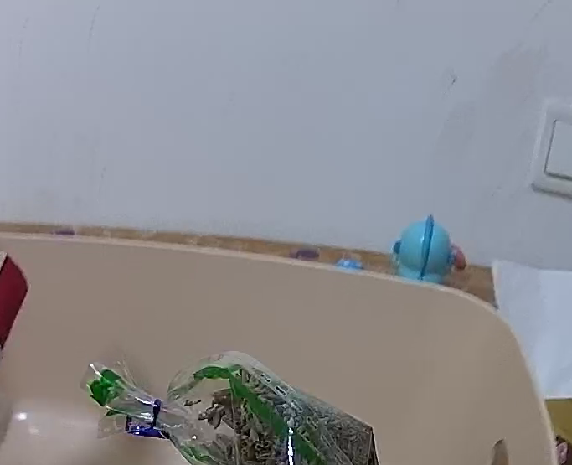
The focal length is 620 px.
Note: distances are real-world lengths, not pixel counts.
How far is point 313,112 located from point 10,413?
370mm

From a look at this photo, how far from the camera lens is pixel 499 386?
9.59 inches

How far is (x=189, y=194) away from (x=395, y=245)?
0.217m

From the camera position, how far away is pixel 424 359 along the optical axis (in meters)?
0.287

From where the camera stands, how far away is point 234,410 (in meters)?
0.123

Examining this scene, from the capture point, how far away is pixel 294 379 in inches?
12.13

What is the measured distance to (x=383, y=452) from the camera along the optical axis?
0.307 meters

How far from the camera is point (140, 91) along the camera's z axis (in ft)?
1.924

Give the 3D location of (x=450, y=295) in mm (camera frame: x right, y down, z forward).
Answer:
(74, 27, 275)

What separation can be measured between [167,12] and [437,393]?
1.417ft

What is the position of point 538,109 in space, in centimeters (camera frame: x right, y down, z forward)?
(22.9, -12.3, 54.2)

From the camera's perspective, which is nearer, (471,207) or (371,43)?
(371,43)

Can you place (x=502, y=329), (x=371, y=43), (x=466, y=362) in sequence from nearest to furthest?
(x=502, y=329) → (x=466, y=362) → (x=371, y=43)

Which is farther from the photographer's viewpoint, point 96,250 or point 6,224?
point 6,224

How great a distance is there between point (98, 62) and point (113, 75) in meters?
0.021

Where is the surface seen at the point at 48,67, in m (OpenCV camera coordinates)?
(-0.236, -0.175, 0.587)

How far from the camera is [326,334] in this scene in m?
0.298

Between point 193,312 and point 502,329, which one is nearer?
point 502,329

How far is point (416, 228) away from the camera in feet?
1.669

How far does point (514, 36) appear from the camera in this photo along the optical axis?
52.2cm

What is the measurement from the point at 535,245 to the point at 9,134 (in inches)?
21.69

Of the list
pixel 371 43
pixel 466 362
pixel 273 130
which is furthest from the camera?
pixel 273 130

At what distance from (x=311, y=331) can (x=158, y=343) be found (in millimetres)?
82
